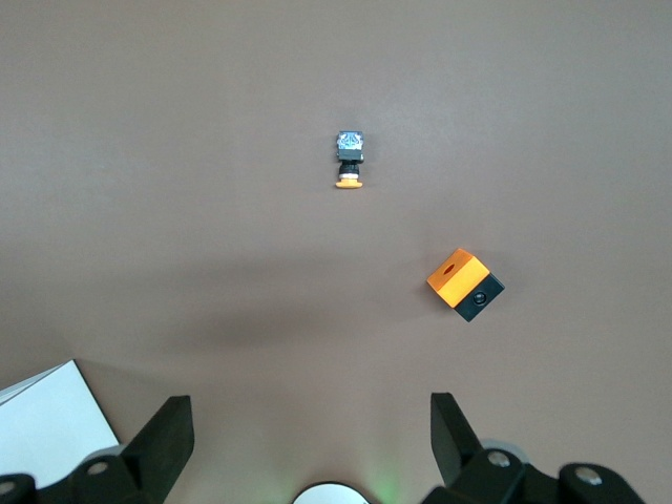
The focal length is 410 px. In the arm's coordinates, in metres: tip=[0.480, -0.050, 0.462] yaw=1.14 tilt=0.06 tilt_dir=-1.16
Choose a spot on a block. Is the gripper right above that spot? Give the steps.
Block: at (465, 284)
Where the gripper would land: (339, 244)
Gap right in the image ≈ 0.173 m
Gap up in the image ≈ -0.045 m
Image right, in the arm's axes = (cos(yaw), sin(yaw)) = (cos(1.14), sin(1.14)) = (0.418, 0.909)
Image up, in the arm's axes = (-sin(yaw), cos(yaw)) = (-0.909, 0.418)
Move = gap right × image right + gap up × image up = 0.173 × (0.418, 0.909) + (-0.045) × (-0.909, 0.418) = (0.113, 0.138) m
Goal = tip + move = (0.480, -0.050) + (0.113, 0.138) = (0.593, 0.088) m
Distance to move = √(0.113² + 0.138²) = 0.178 m
Lined up (within 0.02 m)? 0.178 ≥ 0.02, so no
